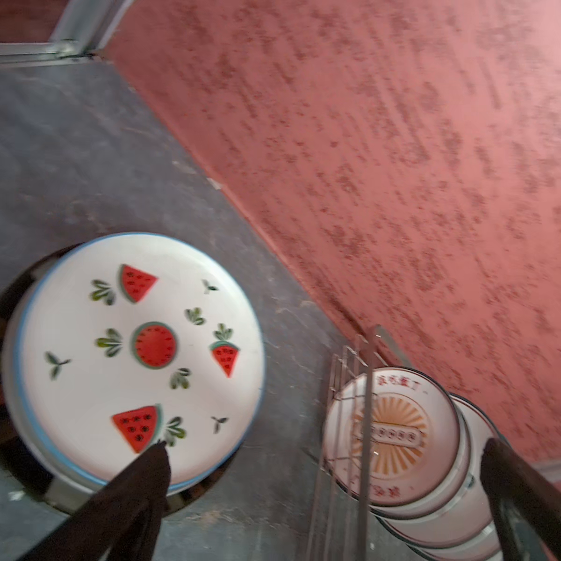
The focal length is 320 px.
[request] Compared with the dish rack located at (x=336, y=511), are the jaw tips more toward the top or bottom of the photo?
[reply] top
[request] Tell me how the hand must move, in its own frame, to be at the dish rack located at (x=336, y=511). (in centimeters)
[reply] right: 1.5 centimeters; down: 35.3 centimeters; forward: 17.7 centimeters
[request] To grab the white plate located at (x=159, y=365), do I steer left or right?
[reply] left
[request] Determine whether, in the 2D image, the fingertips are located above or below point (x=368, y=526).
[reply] above
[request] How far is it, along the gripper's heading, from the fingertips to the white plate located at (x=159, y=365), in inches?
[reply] 5.9 inches
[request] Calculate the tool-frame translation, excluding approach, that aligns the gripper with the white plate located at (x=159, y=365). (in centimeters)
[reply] left: 14.4 centimeters; down: 9.9 centimeters
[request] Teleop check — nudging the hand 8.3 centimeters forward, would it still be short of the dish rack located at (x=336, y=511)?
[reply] yes
